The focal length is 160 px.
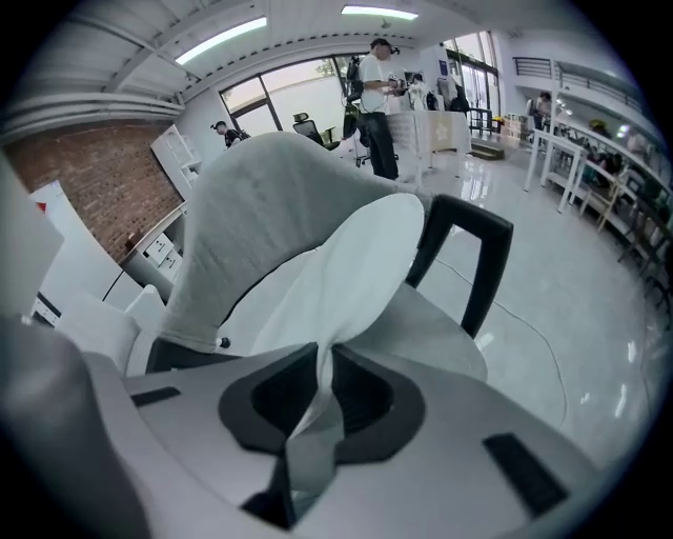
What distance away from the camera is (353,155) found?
111.18 inches

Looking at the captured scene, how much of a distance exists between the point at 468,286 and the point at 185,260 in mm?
1026

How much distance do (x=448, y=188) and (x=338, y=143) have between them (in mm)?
1930

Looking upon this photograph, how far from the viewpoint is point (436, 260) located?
79.6 centimetres

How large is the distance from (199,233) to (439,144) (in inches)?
74.32

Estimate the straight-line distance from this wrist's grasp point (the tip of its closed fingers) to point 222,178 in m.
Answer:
0.287

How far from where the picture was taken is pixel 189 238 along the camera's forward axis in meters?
0.219

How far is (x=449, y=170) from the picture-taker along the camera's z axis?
5.132 ft

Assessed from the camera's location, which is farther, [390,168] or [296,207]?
[390,168]

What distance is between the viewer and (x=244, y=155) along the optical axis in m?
0.207

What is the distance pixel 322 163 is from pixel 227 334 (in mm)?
1104

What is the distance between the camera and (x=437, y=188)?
132.0cm

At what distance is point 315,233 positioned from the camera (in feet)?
0.910

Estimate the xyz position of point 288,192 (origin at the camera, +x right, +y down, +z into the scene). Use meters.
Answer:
(-0.068, -0.128, 0.245)

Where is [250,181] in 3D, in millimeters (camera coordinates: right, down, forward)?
(-130, -145, 227)

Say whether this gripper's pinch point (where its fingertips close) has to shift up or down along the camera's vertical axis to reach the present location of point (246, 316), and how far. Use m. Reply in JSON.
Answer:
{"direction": "down", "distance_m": 0.254}

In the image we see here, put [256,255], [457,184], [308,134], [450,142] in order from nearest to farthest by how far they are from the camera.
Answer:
[256,255] → [450,142] → [457,184] → [308,134]

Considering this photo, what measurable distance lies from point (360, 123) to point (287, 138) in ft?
9.069

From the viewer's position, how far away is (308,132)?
2.239m

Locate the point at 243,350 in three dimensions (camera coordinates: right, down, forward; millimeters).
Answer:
(-498, 466, 795)

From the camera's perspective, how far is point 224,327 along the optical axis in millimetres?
931

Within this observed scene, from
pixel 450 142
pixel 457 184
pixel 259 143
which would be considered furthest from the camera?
pixel 457 184

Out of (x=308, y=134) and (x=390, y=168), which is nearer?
(x=390, y=168)

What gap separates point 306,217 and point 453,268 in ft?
2.780

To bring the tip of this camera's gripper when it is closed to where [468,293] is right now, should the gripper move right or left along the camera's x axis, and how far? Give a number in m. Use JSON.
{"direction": "right", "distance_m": 0.671}

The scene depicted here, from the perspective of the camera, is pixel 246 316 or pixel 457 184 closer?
pixel 246 316

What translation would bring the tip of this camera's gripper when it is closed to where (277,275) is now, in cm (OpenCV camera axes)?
(-37.9, -1.0, 102.3)
